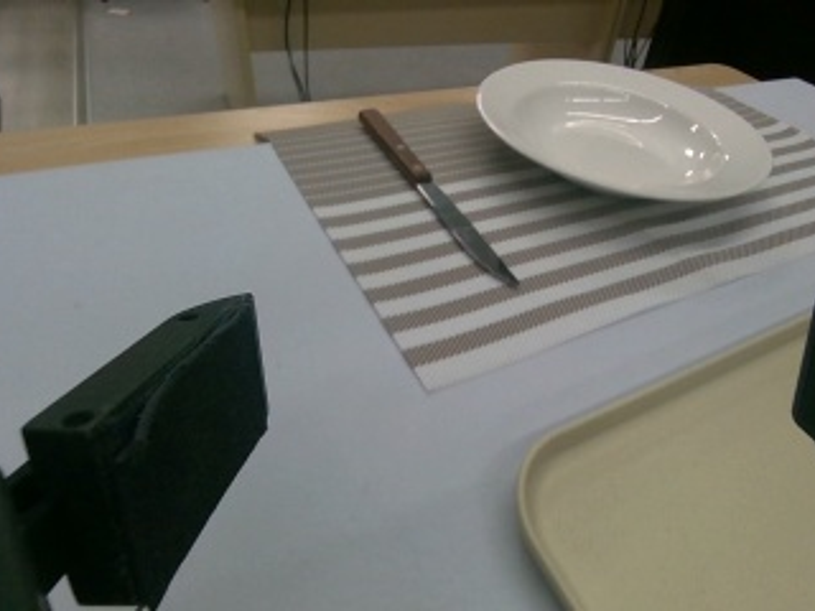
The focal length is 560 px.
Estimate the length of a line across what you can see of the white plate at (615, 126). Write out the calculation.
True span ≈ 20.8 cm
Edge pixels: (477, 98), (770, 163)
Span in the image = √((770 - 477)² + (163 - 98)²) = 300 px
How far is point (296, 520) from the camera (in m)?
0.193
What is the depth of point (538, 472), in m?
0.210
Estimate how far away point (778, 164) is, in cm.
46.0
